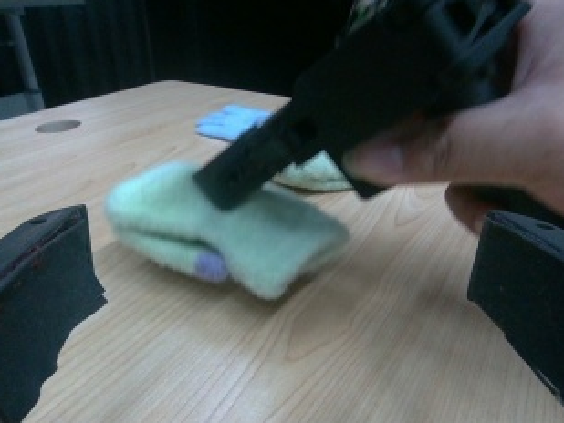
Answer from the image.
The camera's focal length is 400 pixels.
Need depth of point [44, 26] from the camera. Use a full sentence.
In this image, the depth of point [44, 26] is roughly 1611 millimetres.
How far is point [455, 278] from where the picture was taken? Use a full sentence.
The distance from the camera to point [455, 278] is 218 millimetres.
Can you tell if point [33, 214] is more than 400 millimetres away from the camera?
no
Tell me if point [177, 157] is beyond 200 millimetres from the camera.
yes
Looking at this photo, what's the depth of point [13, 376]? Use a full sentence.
The z-distance from the camera to point [13, 376] is 63 millimetres.
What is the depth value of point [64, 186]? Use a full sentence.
The range from the camera to point [64, 186] is 299 millimetres.
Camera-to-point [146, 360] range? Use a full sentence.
The distance between the camera and point [146, 360] comes out to 162 millimetres.
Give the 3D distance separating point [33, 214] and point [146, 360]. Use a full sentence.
Taking depth into account, point [33, 214] and point [146, 360] are 166 millimetres apart.
